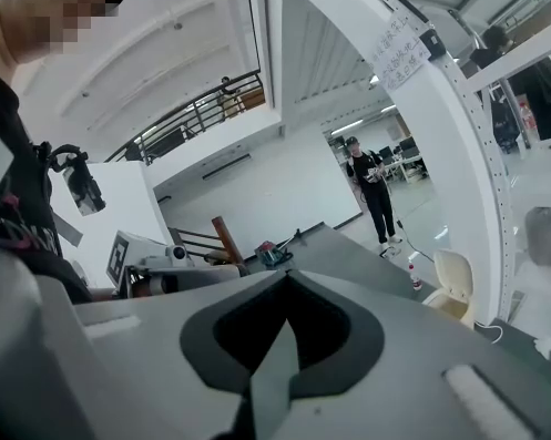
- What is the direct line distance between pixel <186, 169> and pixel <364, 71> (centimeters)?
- 385.6 cm
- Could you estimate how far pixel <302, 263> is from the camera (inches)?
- 108.2 in
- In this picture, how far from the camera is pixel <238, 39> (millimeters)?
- 2822 mm
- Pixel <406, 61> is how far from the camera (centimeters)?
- 32.2 cm
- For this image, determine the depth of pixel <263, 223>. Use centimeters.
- 417.4 cm
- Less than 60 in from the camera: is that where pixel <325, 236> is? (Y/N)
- N
